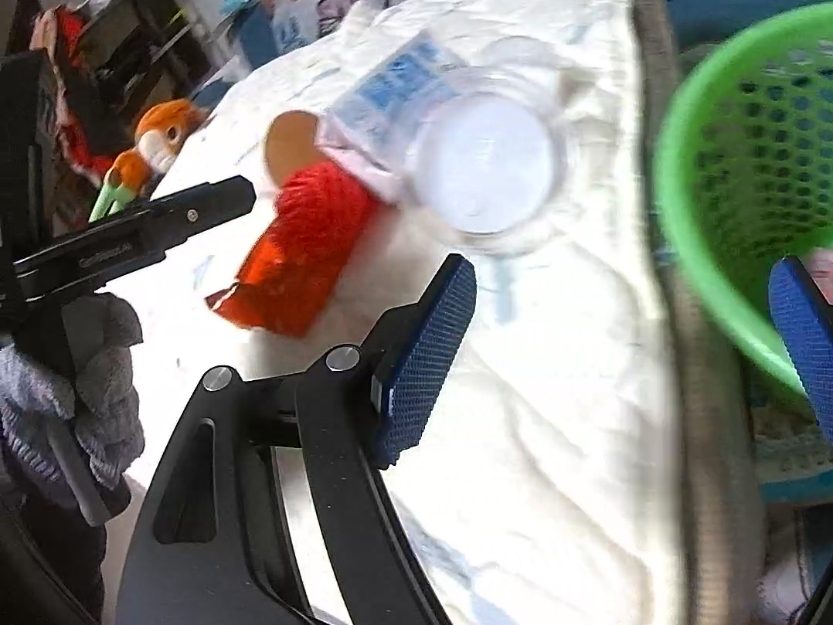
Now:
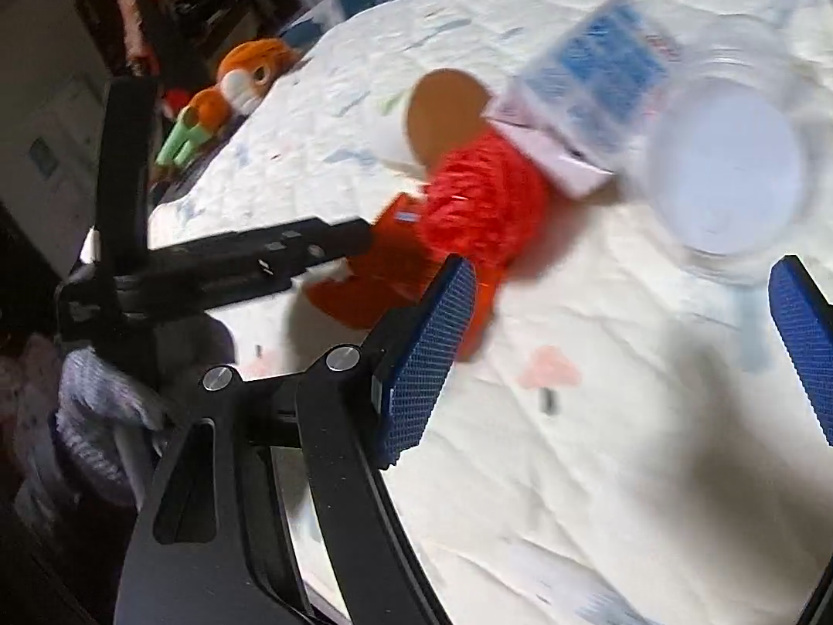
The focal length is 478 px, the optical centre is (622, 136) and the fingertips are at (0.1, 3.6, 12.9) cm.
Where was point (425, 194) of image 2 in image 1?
[276, 208]
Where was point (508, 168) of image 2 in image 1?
[329, 180]
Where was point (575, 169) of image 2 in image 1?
[381, 178]
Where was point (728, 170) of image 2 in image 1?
[482, 164]
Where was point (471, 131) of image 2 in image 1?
[312, 158]
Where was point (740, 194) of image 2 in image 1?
[494, 183]
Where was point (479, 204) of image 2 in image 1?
[307, 209]
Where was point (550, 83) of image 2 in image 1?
[353, 111]
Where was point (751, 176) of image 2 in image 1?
[503, 168]
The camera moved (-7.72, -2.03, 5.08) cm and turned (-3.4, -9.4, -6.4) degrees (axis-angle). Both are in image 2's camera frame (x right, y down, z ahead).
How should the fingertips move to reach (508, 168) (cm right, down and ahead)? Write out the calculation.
Same point in image 1: (329, 180)
Lens distortion: too large to triangulate
Estimated depth ≈ 21.0 cm
Right of the camera = (x - centre x) × depth / focal length = (508 - 622) × 21.0 / 478 = -5.0 cm
Down from the camera = (y - centre y) × depth / focal length = (168 - 136) × 21.0 / 478 = 1.4 cm
Offset = (right, down, depth) - fingertips = (-5.0, 1.4, 21.0) - (0.1, 3.6, 12.9) = (-5.1, -2.2, 8.1) cm
Would closing now pinch that exact spot? no
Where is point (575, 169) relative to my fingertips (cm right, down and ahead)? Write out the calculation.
Same point in image 1: (381, 178)
Lens distortion: too large to triangulate
Estimated depth ≈ 22.4 cm
Right of the camera = (x - centre x) × depth / focal length = (575 - 622) × 22.4 / 478 = -2.2 cm
Down from the camera = (y - centre y) × depth / focal length = (169 - 136) × 22.4 / 478 = 1.5 cm
Offset = (right, down, depth) - fingertips = (-2.2, 1.5, 22.4) - (0.1, 3.6, 12.9) = (-2.3, -2.1, 9.5) cm
Would closing now pinch that exact spot? no
